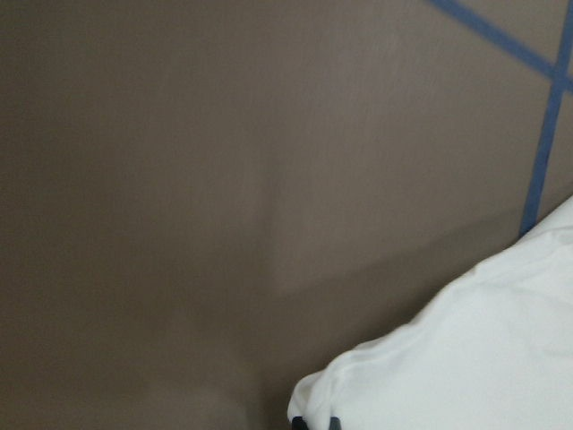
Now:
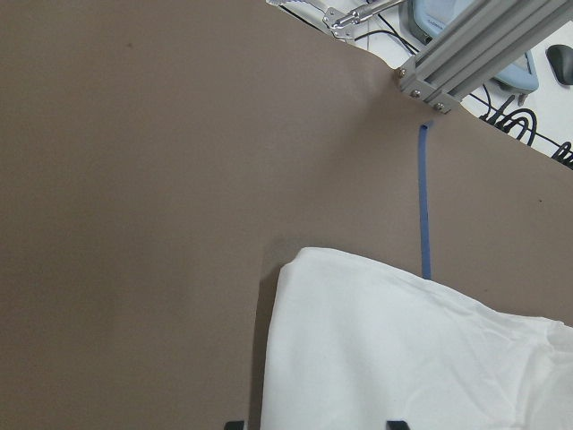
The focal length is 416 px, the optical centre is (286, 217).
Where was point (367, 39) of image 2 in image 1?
out of view
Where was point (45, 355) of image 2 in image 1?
out of view
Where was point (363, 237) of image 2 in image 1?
out of view
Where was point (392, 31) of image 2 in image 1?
out of view
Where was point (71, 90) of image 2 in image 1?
out of view
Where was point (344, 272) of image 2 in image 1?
out of view
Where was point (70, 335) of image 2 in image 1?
out of view
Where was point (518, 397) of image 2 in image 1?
out of view
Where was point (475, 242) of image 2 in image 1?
out of view
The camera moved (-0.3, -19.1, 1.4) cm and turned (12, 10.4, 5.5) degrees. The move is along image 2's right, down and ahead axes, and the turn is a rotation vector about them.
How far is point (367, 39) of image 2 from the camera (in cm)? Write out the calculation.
Same point in image 1: out of view, so can't triangulate
Depth ≈ 62.2 cm
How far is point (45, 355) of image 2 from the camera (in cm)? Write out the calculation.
Same point in image 1: out of view, so can't triangulate
Depth ≈ 20.8 cm
